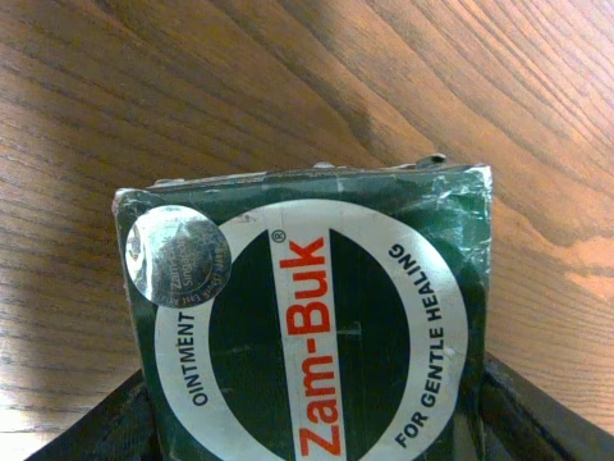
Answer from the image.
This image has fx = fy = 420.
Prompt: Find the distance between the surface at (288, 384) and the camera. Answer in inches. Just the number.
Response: 2.8

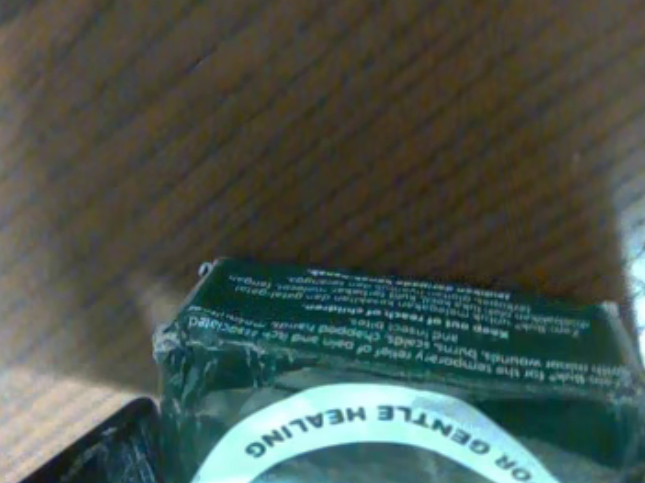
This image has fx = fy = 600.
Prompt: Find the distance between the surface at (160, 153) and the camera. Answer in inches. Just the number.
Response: 3.6

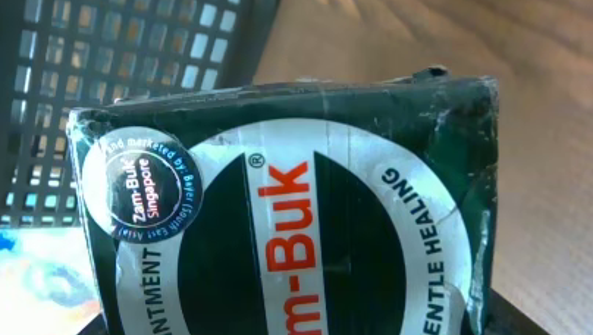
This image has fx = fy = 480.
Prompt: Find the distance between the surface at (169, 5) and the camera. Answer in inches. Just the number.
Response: 18.5

